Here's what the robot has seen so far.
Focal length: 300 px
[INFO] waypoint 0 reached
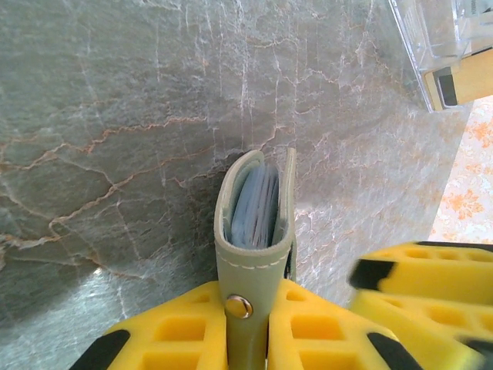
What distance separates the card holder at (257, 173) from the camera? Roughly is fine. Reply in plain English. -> From where the picture was taken, the card holder at (257, 173) is about 4 inches away.
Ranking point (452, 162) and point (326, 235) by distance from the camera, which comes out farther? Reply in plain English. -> For point (452, 162) versus point (326, 235), the deeper object is point (452, 162).
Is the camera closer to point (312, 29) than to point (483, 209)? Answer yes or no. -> yes
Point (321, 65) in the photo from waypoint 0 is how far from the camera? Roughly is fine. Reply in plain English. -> Along the camera's viewing axis, point (321, 65) in the photo from waypoint 0 is 6 inches out.
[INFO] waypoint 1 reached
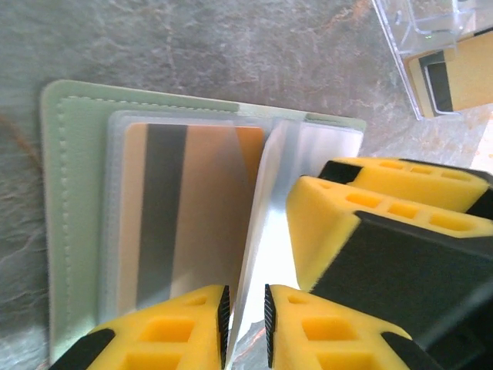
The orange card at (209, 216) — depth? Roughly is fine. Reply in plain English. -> The distance from the camera to the orange card at (209, 216) comes out to 4 inches.
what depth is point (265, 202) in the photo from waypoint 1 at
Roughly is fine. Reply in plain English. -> The picture puts point (265, 202) in the photo from waypoint 1 at a depth of 5 inches.
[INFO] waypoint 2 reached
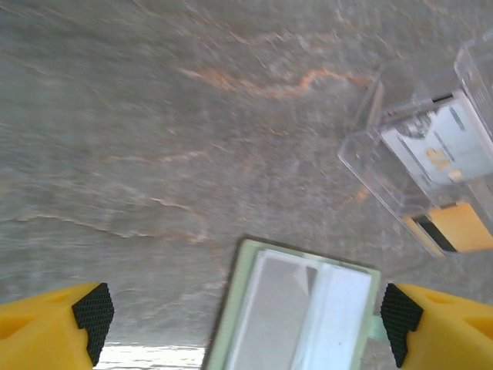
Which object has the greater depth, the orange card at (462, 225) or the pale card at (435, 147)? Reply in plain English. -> Of the orange card at (462, 225) and the pale card at (435, 147), the one sitting further away is the orange card.
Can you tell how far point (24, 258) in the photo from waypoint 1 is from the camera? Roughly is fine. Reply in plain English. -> The estimated depth of point (24, 258) in the photo from waypoint 1 from the camera is 3 inches.
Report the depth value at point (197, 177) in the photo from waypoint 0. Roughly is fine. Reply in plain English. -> The range from the camera to point (197, 177) in the photo from waypoint 0 is 4 inches.
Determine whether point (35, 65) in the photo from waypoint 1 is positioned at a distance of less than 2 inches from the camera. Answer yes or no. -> no
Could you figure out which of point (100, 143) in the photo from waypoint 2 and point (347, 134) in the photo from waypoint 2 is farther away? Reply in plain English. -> Of point (100, 143) in the photo from waypoint 2 and point (347, 134) in the photo from waypoint 2, the one farther from the camera is point (347, 134) in the photo from waypoint 2.
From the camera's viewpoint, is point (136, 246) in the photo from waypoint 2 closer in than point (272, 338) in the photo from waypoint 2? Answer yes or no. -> yes
